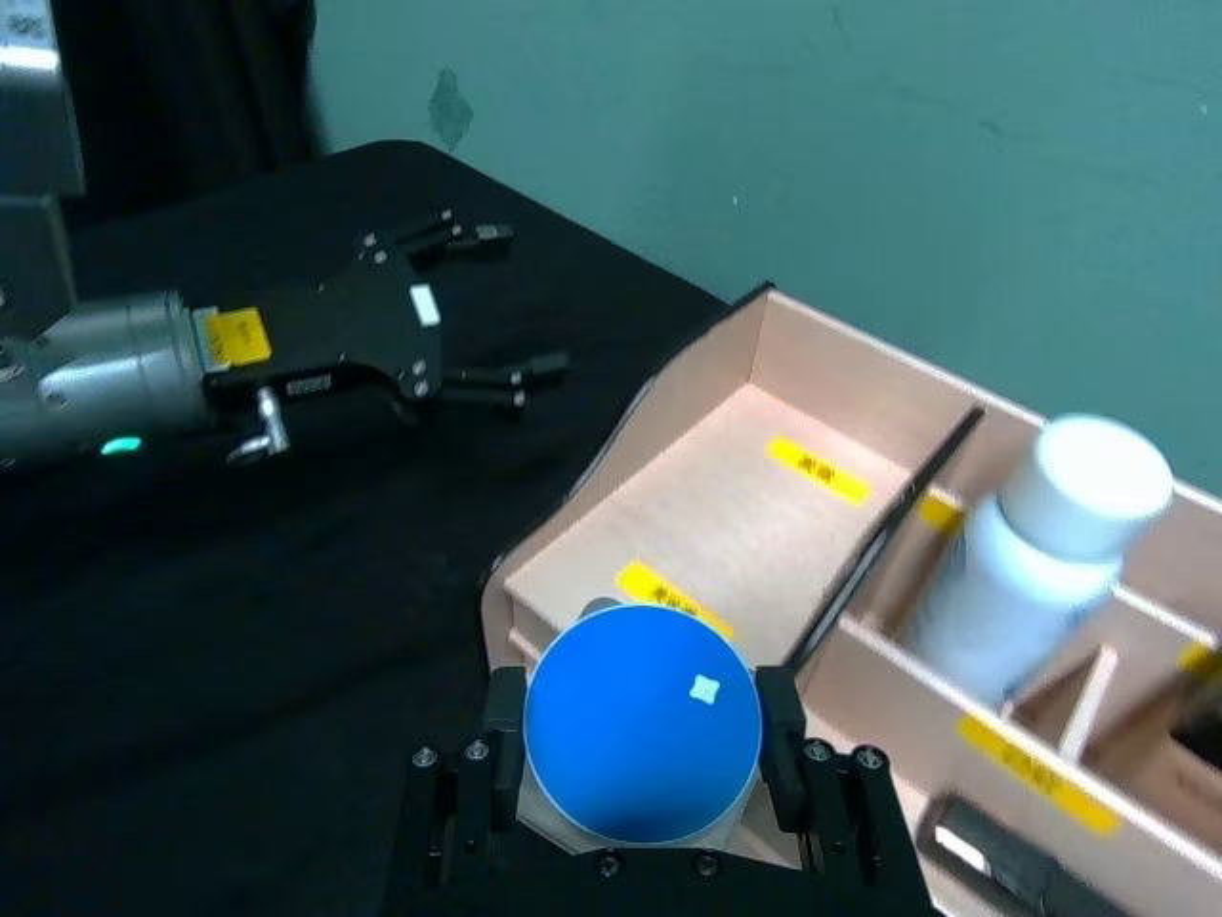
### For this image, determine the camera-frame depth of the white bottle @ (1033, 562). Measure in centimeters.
The camera is 21.3 cm from the white bottle @ (1033, 562).

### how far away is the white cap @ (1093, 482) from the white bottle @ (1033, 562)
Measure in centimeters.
Roughly 2.9 cm.

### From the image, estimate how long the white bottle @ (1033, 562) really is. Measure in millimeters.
It comes to about 99 mm.

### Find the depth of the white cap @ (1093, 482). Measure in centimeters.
19.7 cm or so.

